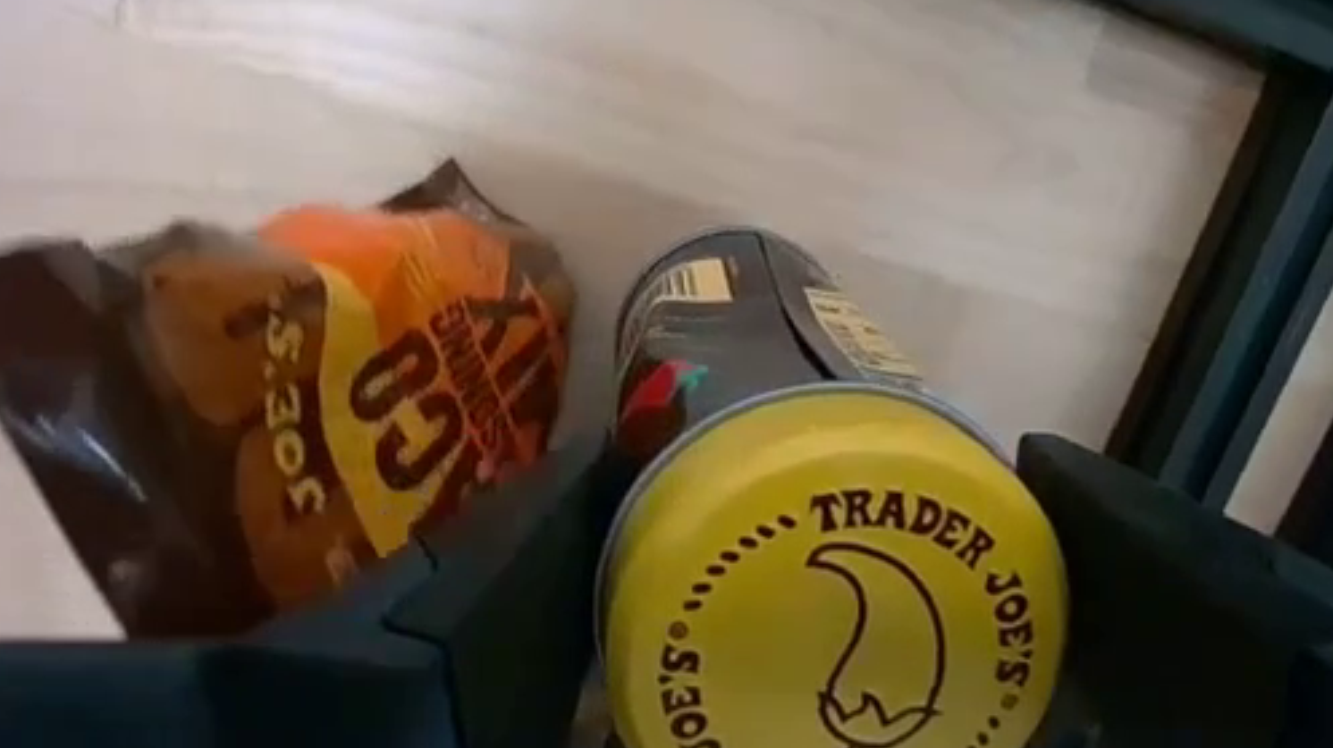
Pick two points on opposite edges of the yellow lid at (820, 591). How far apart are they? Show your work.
Physical size ≈ 4.4 cm
Edges: (604, 591), (1063, 591)
Size in the image = 1063 − 604 = 459 px
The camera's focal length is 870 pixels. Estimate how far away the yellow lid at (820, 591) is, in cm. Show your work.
Distance from the camera = focal length × physical size / size in the image = 870 × 4.4 / 459 = 8.3 cm
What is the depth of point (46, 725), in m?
0.036
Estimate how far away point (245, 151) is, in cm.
16.6
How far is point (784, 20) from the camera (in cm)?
16.9
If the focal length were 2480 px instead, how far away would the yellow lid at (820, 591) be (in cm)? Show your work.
Distance from the camera = focal length × physical size / size in the image = 2480 × 4.4 / 459 = 23.8 cm
